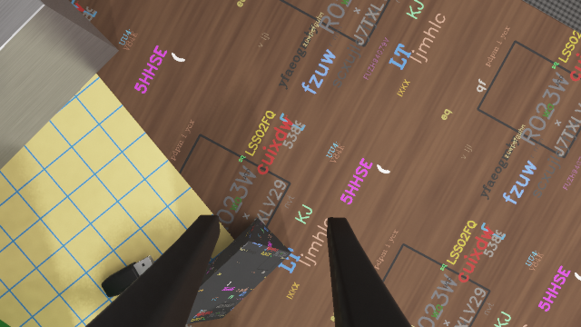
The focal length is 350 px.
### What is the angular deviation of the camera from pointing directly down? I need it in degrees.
2

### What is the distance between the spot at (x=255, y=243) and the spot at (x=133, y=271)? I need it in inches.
4.1

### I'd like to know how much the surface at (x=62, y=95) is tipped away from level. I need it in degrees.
90

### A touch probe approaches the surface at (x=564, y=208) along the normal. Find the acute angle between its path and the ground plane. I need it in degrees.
90

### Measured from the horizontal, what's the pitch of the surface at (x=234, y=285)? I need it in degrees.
62

